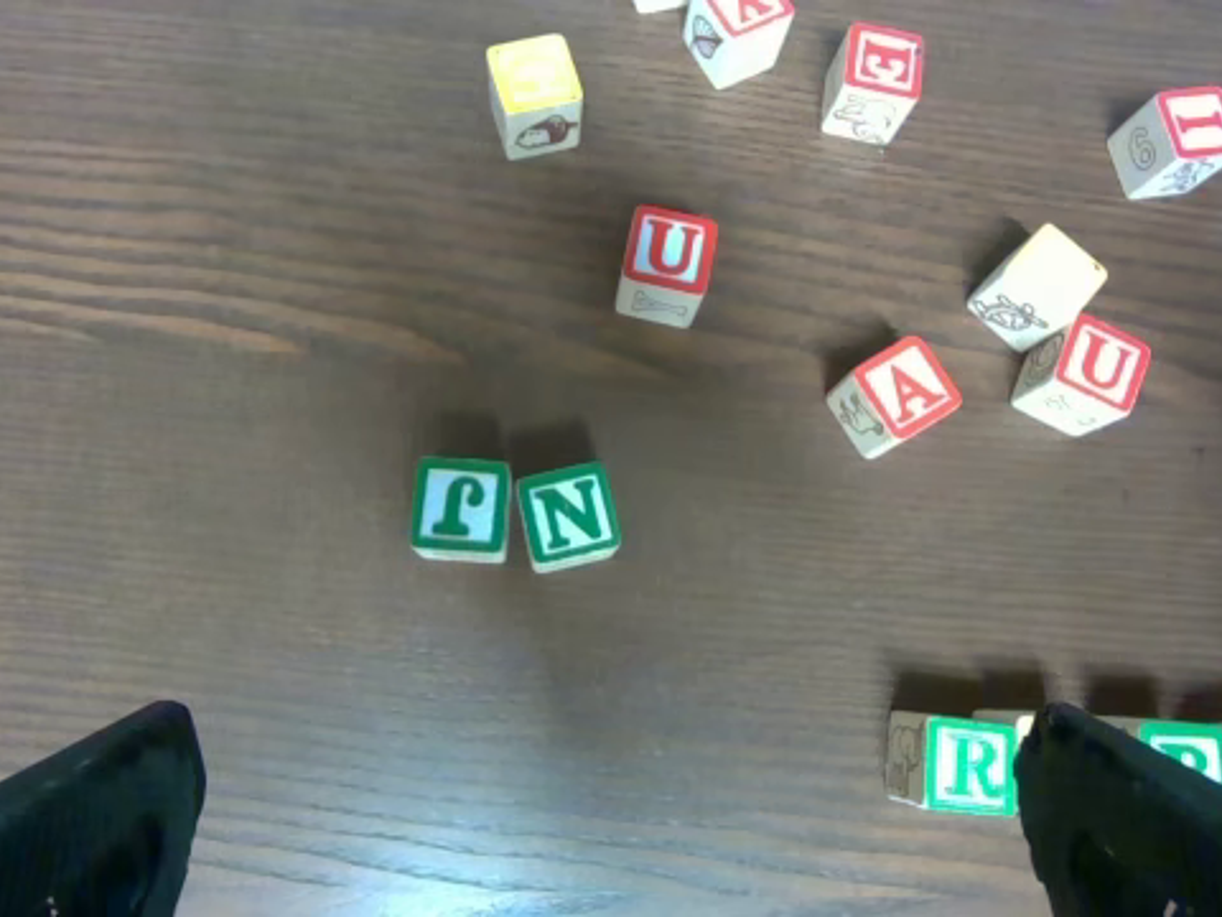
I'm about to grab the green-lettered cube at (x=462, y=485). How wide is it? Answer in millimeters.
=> My estimate is 30 millimeters.
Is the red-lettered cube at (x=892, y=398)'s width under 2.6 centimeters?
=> no
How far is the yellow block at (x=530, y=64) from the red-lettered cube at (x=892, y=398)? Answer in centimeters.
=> About 17.8 centimeters, straight-line.
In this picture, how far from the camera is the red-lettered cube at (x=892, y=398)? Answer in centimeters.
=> The red-lettered cube at (x=892, y=398) sits about 28.5 centimeters away.
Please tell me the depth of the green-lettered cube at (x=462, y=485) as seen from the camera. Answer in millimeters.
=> About 268 millimeters from the camera.
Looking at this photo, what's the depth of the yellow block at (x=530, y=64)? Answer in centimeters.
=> The camera is 30.3 centimeters from the yellow block at (x=530, y=64).
